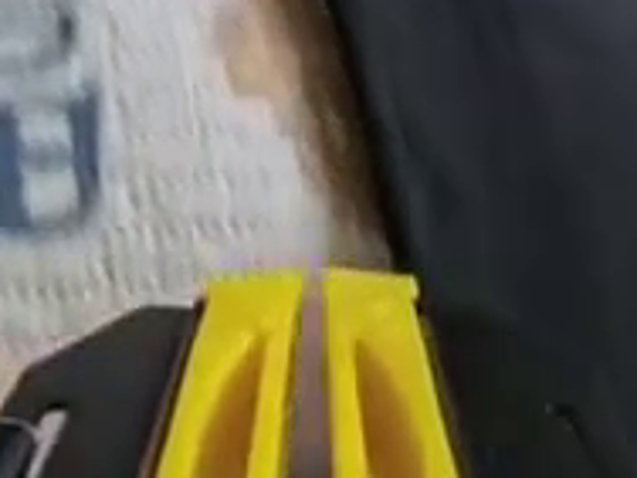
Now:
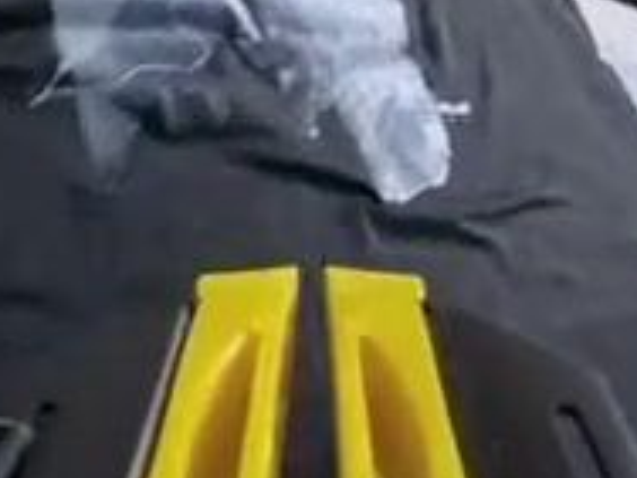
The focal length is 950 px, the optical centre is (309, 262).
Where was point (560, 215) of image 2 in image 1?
out of view
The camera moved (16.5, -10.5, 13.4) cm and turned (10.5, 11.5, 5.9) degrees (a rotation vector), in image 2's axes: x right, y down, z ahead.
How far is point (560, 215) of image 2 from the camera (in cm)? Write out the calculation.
Same point in image 1: out of view, so can't triangulate
Estimated depth: about 50.1 cm
